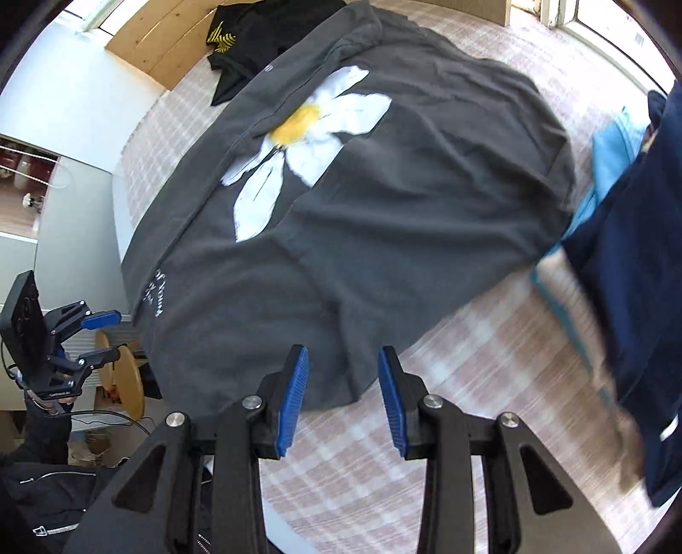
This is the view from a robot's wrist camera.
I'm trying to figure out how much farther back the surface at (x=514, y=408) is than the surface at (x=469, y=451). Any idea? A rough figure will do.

7 cm

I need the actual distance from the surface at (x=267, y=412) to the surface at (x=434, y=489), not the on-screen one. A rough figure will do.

6 cm

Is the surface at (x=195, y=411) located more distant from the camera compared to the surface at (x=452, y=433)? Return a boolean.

true

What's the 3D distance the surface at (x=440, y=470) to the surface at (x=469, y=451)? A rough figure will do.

1 cm

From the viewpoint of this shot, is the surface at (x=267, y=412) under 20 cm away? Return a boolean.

true

